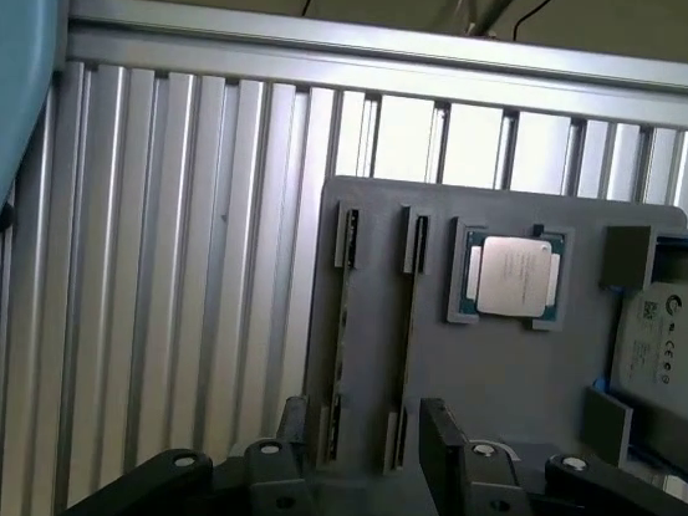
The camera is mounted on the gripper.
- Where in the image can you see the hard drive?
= x=674, y=351
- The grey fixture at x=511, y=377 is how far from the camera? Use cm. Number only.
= 28.4
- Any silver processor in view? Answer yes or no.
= Yes
